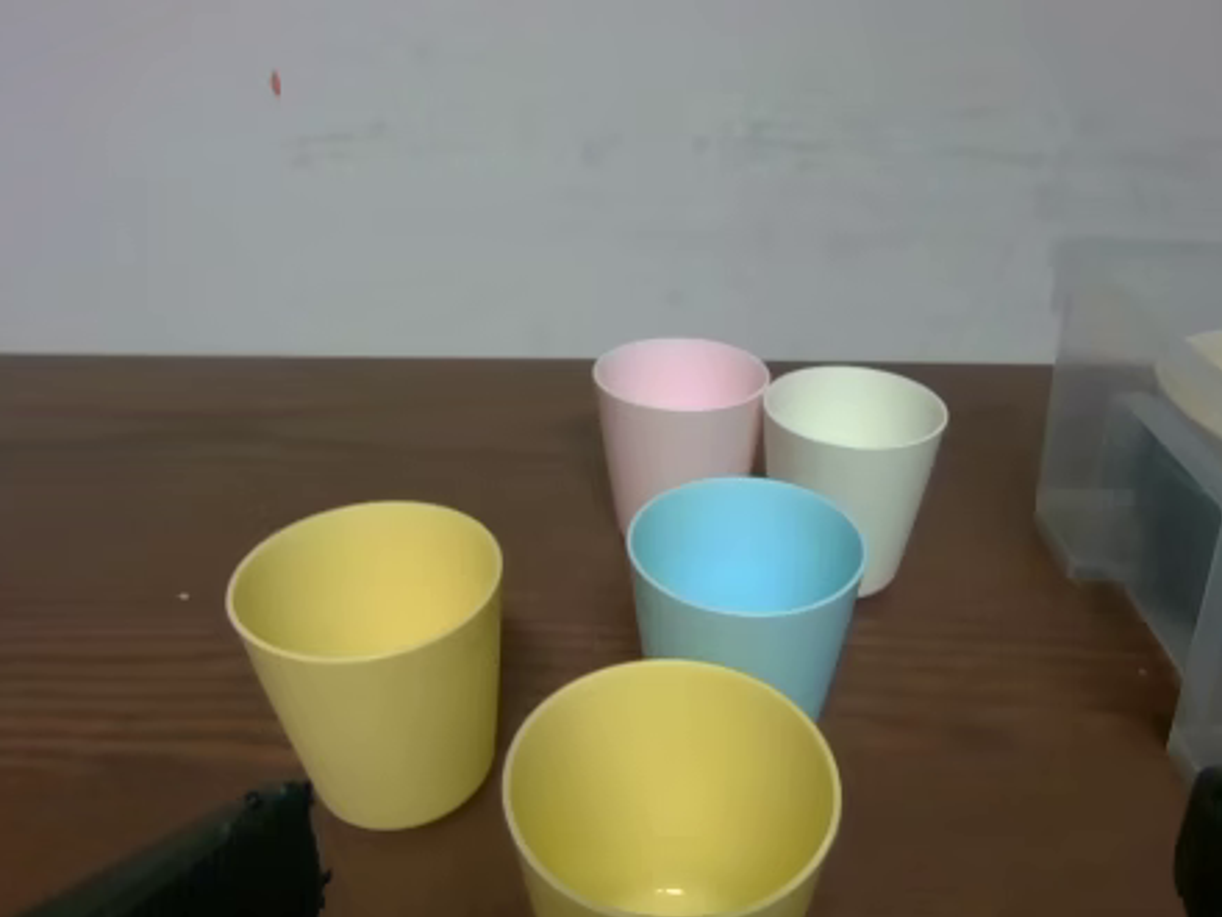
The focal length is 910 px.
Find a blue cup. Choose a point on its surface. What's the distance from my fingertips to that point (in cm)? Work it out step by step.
Where the fingertips would meet: at (723, 822), depth ≈ 9.5 cm
Blue cup: at (745, 582), depth ≈ 32.7 cm
Forward = object depth - fingertip depth = 32.7 - 9.5 = 23.2 cm
Right of the fingertips ≈ 0.6 cm
Down from the fingertips ≈ -0.5 cm
Total distance = √(forward² + right² + down²) = √(23.2² + 0.6² + (-0.5)²) = 23.2 cm
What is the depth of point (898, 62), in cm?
51.1
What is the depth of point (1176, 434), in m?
0.32
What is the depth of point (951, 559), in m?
0.43
